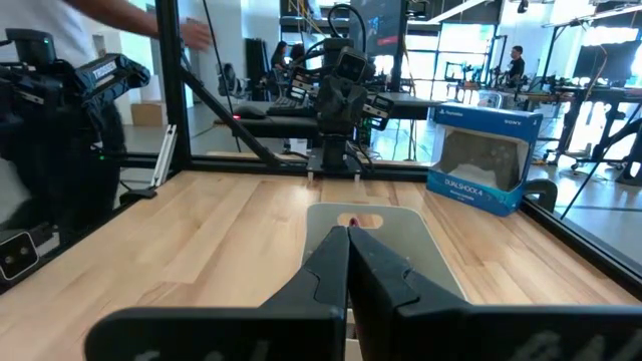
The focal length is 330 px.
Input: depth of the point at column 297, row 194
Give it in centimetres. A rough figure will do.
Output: approx. 67 centimetres
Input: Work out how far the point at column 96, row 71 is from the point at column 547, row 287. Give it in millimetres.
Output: approx. 956 millimetres
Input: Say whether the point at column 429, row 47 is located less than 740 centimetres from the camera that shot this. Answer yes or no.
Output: yes
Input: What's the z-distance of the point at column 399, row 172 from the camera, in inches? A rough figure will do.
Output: approx. 31 inches
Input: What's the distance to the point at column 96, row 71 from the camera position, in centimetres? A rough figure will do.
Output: approx. 75 centimetres
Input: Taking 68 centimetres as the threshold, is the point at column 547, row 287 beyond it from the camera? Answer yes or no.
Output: no
